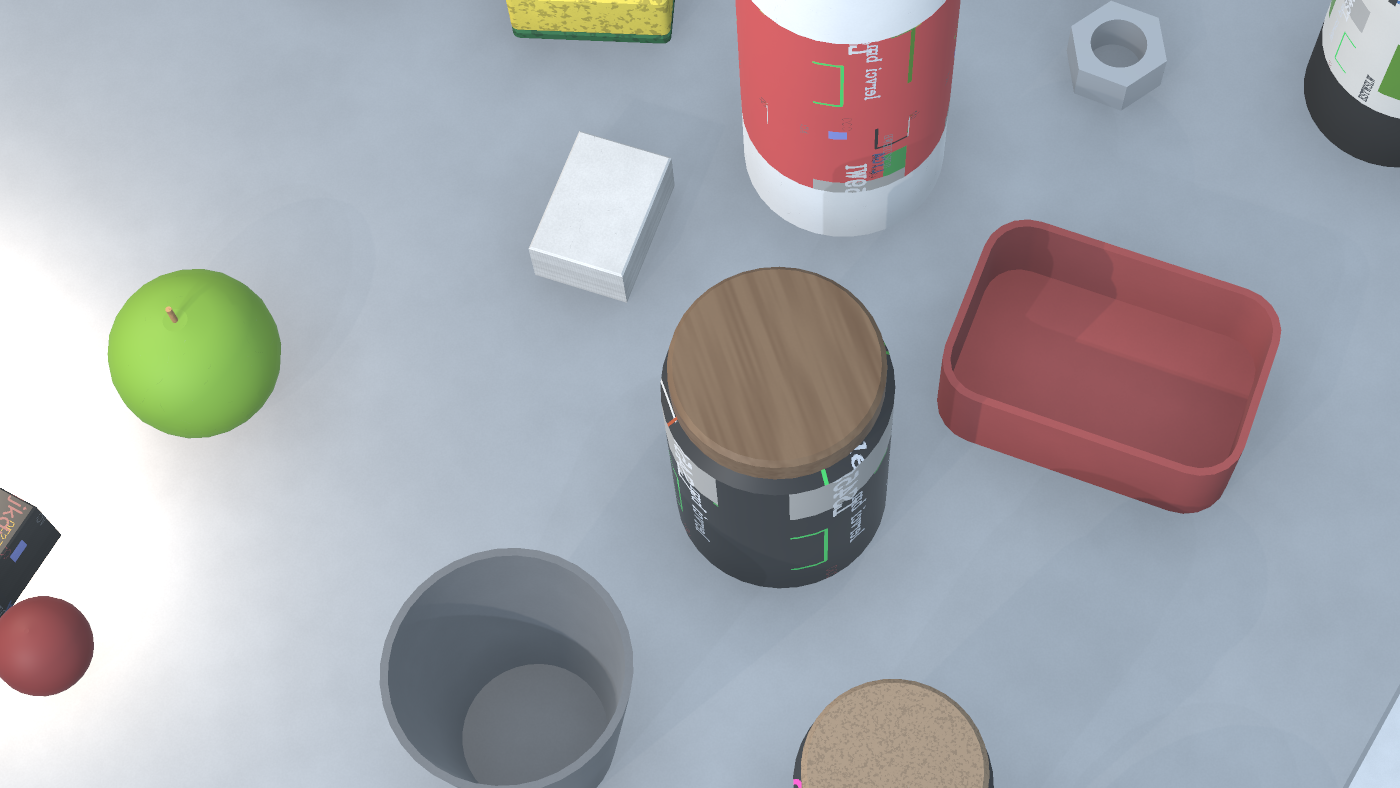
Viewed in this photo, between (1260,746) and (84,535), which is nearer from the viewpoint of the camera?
(1260,746)

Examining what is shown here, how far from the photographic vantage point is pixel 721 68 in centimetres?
101.7

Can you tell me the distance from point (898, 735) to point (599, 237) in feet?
0.92

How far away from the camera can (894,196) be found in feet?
3.14

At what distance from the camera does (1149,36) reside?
99.0 centimetres

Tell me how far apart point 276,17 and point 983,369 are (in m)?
0.36

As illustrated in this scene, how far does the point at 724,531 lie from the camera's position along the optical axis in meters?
0.87

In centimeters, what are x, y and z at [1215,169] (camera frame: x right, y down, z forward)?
(22.5, -9.8, 98.5)

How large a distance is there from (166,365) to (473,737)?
192mm

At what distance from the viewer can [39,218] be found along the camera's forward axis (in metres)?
1.00

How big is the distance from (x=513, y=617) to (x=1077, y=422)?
0.25 meters

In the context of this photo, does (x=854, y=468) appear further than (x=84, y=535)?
No

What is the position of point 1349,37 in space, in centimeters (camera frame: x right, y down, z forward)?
(26.7, -14.6, 92.8)

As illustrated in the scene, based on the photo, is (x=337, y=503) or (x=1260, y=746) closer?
(x=1260, y=746)

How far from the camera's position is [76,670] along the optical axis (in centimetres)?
89.4

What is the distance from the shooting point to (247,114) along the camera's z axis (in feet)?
3.34

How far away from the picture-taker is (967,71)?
39.79 inches
